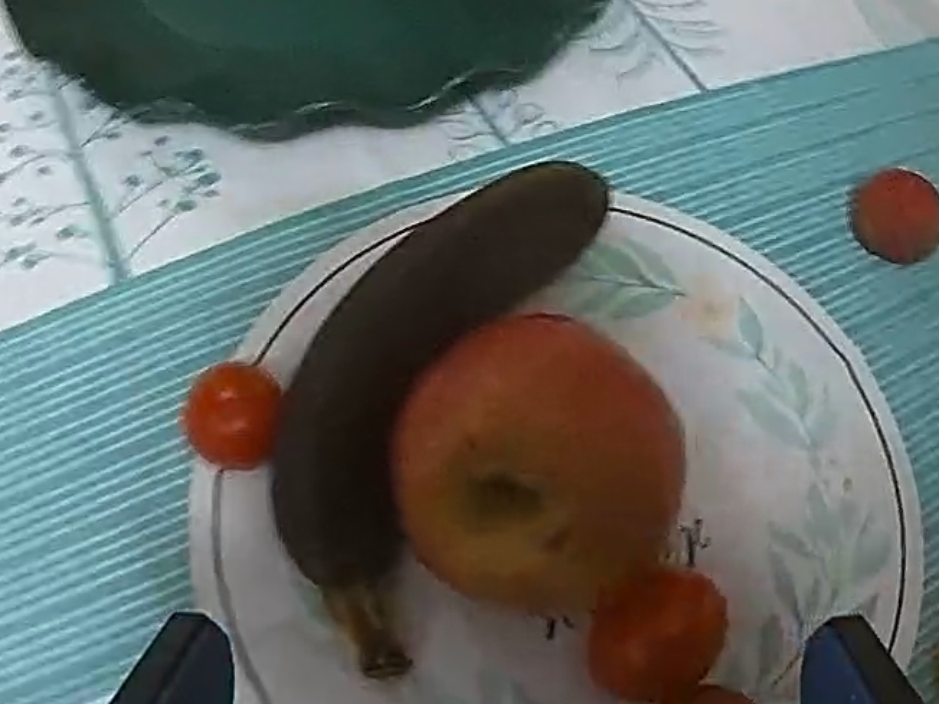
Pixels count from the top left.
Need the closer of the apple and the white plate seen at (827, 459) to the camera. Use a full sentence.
Of the apple and the white plate seen at (827, 459), the camera is closer to the apple.
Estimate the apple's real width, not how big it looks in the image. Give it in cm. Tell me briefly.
Measured across, the apple comes to 6.3 cm.
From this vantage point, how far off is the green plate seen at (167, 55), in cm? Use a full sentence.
Relative to the camera, the green plate seen at (167, 55) sits at a depth of 27.5 cm.
